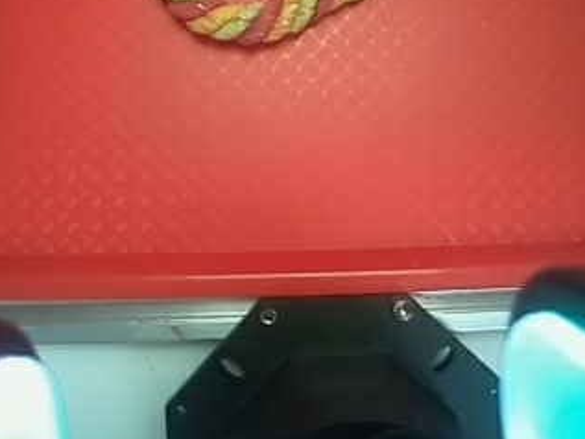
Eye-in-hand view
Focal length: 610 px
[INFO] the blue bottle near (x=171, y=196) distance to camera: Not in this picture
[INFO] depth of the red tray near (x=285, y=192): 11.0 inches
